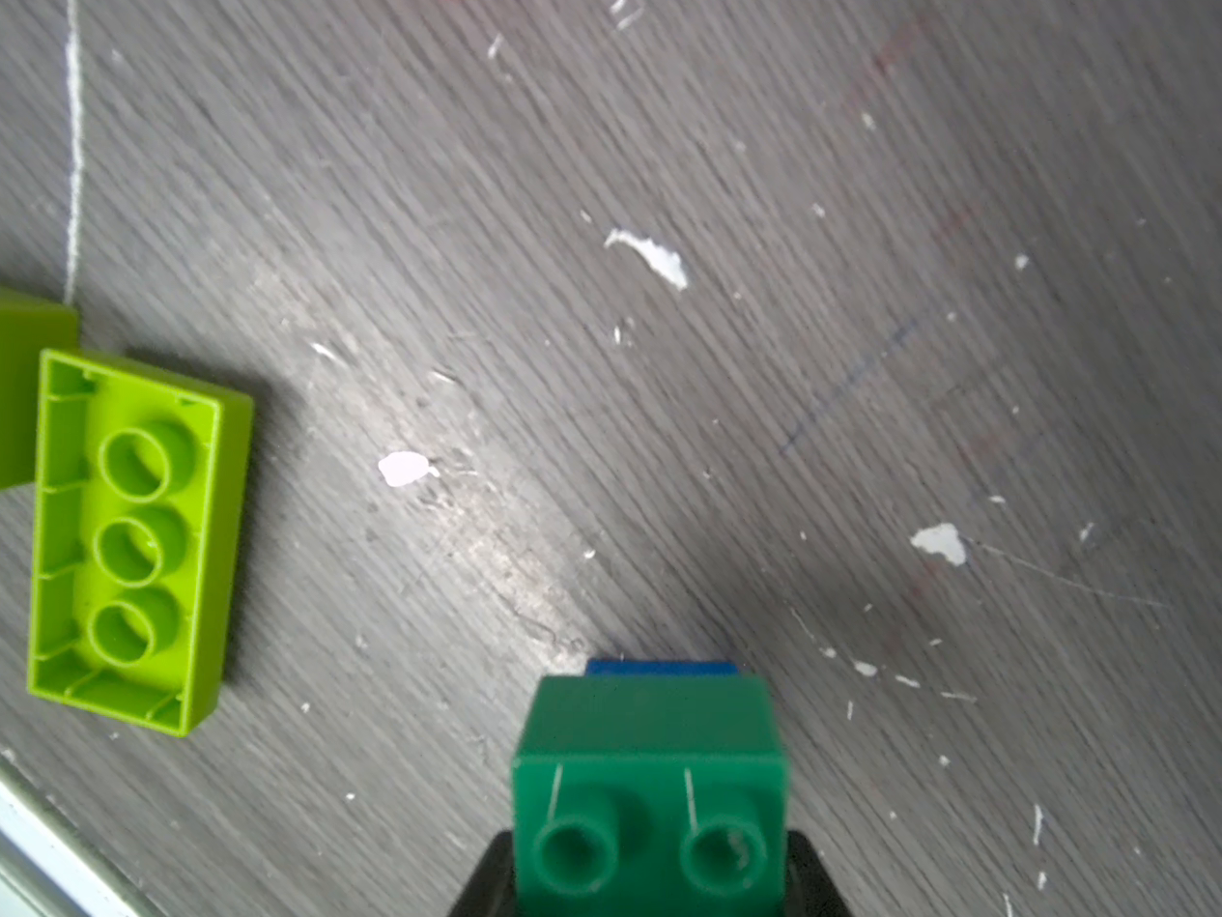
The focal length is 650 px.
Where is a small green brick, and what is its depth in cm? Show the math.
Location: (146, 437)
Opposite edges: (108, 715), (150, 366)
Size in pixels = √((150 − 108)² + (715 − 366)²) = 352 px
True size ≈ 6.6 cm
Distance = focal length × true size ÷ size in pixels = 650 × 6.6 ÷ 352 = 12.2 cm
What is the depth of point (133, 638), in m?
0.129
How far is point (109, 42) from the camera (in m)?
0.112
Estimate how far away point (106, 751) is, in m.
0.145
